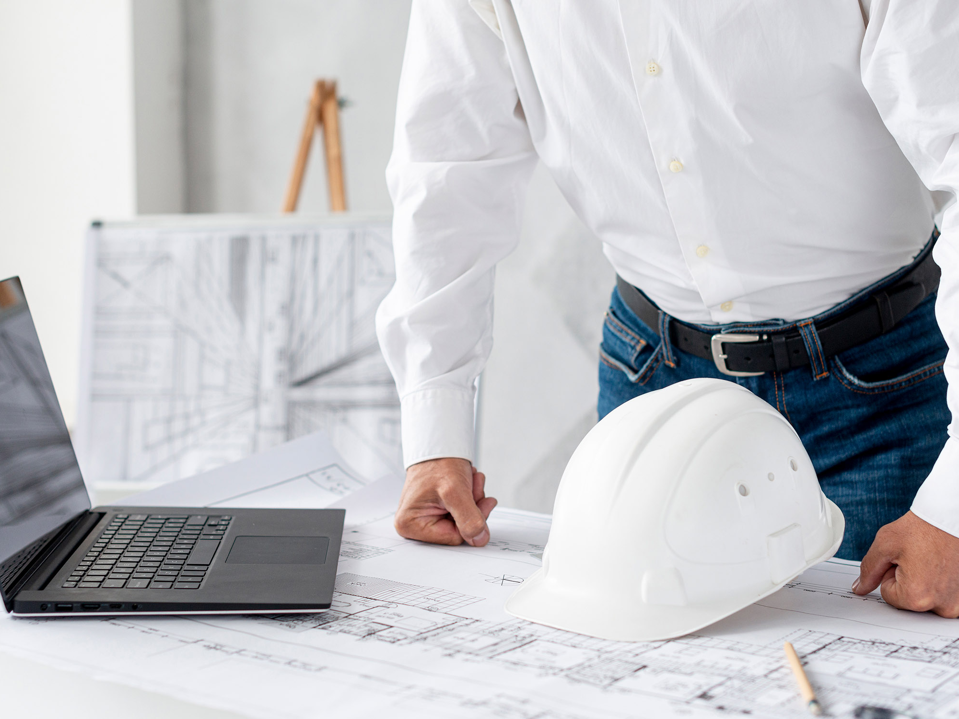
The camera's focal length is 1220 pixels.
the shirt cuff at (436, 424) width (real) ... 8.9 cm
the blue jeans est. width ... 34.6 cm
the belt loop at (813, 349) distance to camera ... 117.9 cm
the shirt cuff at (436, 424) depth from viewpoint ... 118.8 cm
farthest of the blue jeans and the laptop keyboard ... the blue jeans
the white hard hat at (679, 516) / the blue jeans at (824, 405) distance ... 36.3 cm
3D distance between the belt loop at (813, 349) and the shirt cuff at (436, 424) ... 37.2 cm
